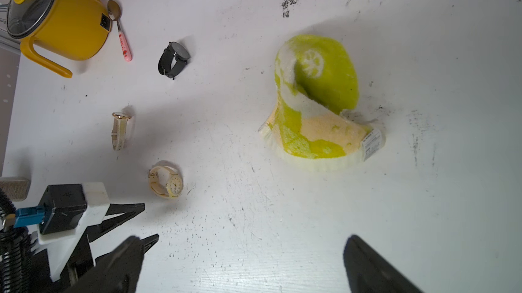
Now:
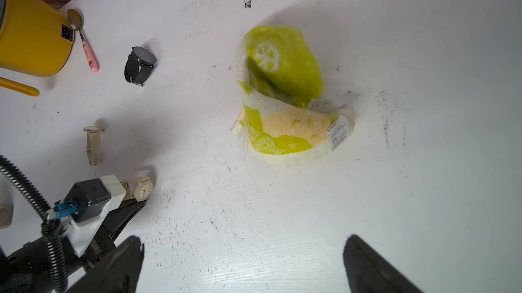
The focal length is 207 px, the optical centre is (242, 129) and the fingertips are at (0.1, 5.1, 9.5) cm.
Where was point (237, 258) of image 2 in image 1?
[252, 258]
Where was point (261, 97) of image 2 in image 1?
[306, 99]
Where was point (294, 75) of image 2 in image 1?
[334, 83]
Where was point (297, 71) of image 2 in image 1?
[337, 81]
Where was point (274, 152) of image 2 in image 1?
[307, 156]
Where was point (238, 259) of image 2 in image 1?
[253, 259]
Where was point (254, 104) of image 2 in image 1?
[298, 105]
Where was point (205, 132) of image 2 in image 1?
[232, 131]
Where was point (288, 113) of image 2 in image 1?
[328, 119]
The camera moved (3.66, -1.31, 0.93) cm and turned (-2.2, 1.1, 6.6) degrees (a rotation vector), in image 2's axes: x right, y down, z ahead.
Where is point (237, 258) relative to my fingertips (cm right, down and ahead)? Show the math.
Same point in image 1: (252, 258)
Lens distortion: small
Without the rotation = (252, 258) rotated by (2.2, -1.1, -6.6) degrees = (262, 245)
Shift in x = 262 − 237 = 25 px
Pixels from centre = 262 − 242 = 20 px
Depth = (focal length × move right − pixels from centre × move ahead) / shift = (207 × 3.66 − 20 × 0.93) / 25 = (757.62 − 18.6) / 25 = 739.02 / 25 = 29.6 cm
Right of the camera ≈ -0.8 cm
Down from the camera ≈ 17.4 cm
From the fingertips = (right, down, depth) − fingertips = (-0.8, 17.4, 29.6) − (0.1, 5.1, 9.5) = (-0.9, 12.3, 20.1) cm
Is that point where the fingertips would close? no
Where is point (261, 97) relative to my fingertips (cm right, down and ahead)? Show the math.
Same point in image 1: (306, 99)
Lens distortion: small
Without the rotation = (306, 99) rotated by (2.2, -1.1, -6.6) degrees = (298, 84)
Shift in x = 298 − 261 = 37 px
Pixels from centre = 298 − 242 = 56 px
Depth = (focal length × move right − pixels from centre × move ahead) / shift = (207 × 3.66 − 56 × 0.93) / 37 = (757.62 − 52.08) / 37 = 705.54 / 37 = 19.1 cm
Right of the camera ≈ 1.7 cm
Down from the camera ≈ -2.7 cm
From the fingertips = (right, down, depth) − fingertips = (1.7, -2.7, 19.1) − (0.1, 5.1, 9.5) = (1.6, -7.8, 9.6) cm
Is that point where the fingertips would close? no
